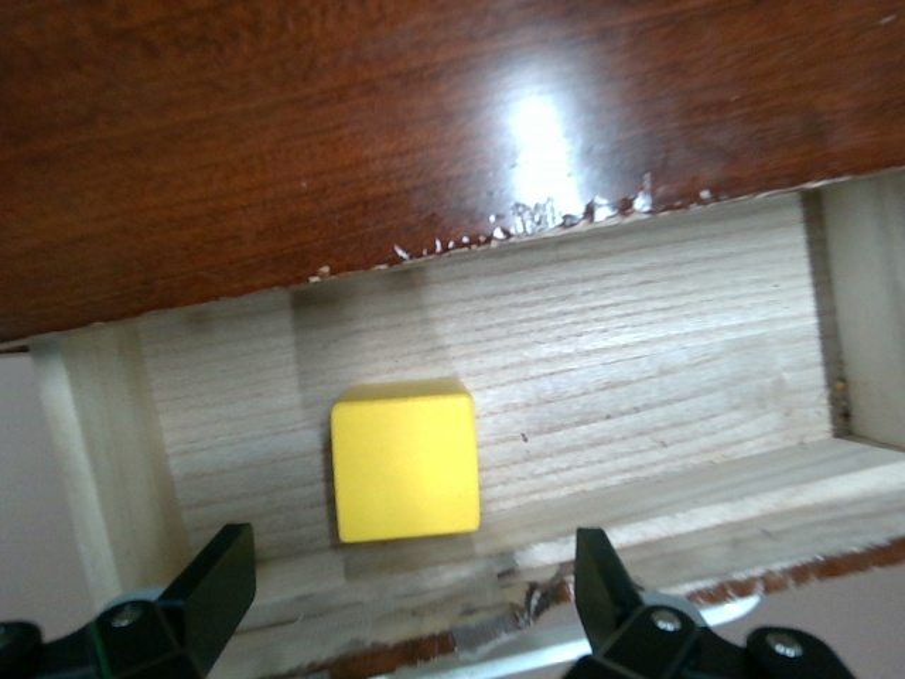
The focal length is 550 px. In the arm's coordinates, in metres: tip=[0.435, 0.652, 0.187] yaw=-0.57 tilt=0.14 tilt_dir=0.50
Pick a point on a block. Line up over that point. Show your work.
Block: at (403, 464)
Going straight down, the gripper lands at: (419, 512)
Gap right in the image ≈ -0.005 m
Gap up in the image ≈ 0.017 m
Image right, in the arm's axes = (cos(yaw), sin(yaw)) = (cos(-0.57), sin(-0.57)) = (0.842, -0.540)
Image up, in the arm's axes = (-sin(yaw), cos(yaw)) = (0.540, 0.842)
Move = gap right · image right + gap up · image up = -0.005 · (0.842, -0.540) + 0.017 · (0.540, 0.842) = (0.005, 0.017) m
Target = tip + move = (0.435, 0.652) + (0.005, 0.017) = (0.440, 0.669) m
Distance to move = √(0.005² + 0.017²) = 0.018 m
Lined up before the move (within 0.02 m)? 0.018 < 0.02, so yes
